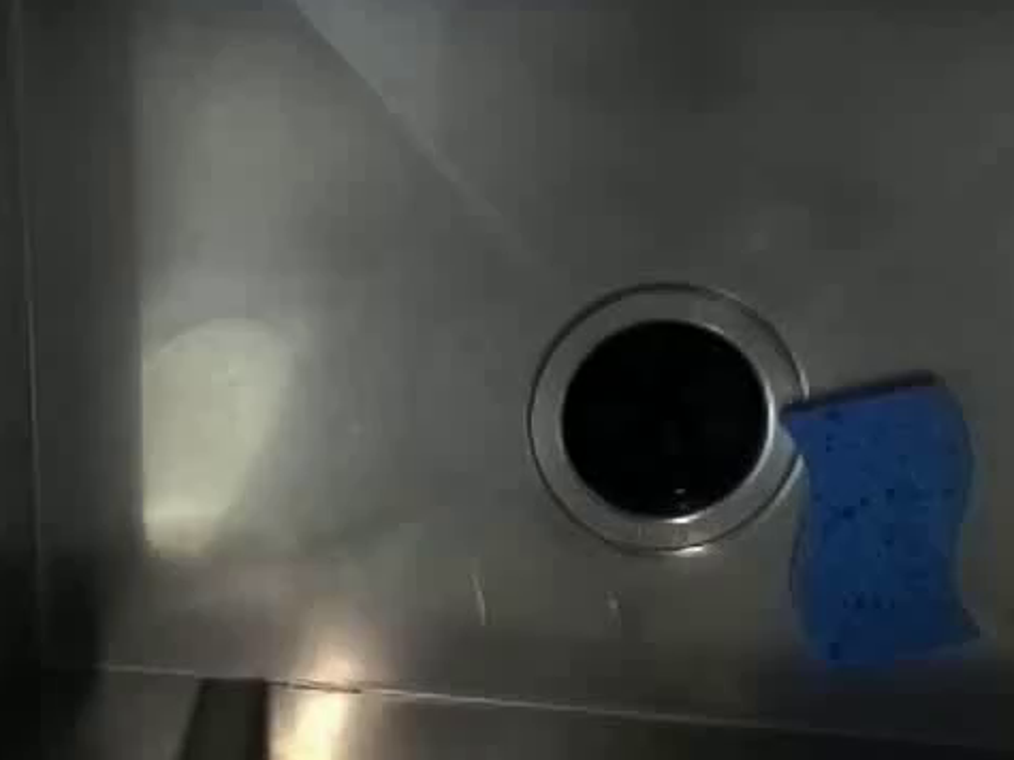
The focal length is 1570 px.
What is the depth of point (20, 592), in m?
0.689
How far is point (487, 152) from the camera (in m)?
0.640
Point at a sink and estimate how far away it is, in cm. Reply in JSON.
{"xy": [383, 191], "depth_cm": 65.1}
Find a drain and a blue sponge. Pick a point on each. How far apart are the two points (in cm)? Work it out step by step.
Drain: pixel (667, 417), depth ≈ 66.9 cm
Blue sponge: pixel (880, 534), depth ≈ 66.8 cm
Gap in the image plane ≈ 10.4 cm
Depth gap = 66.9 − 66.8 = 0.1 cm
Distance = √(gap in the image plane² + depth gap²) = √(10.4² + 0.1²) = 10.4 cm
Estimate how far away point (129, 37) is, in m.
0.642
